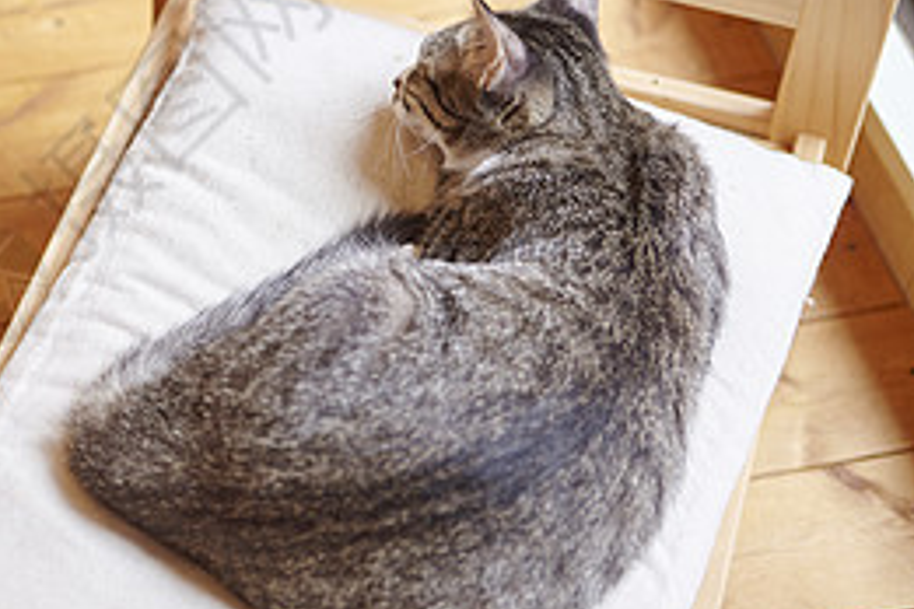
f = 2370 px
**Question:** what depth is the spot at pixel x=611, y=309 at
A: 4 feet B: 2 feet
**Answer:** A

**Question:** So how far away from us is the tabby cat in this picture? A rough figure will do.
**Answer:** 4 feet

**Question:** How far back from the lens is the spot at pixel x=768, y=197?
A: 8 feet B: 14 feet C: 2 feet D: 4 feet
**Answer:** D

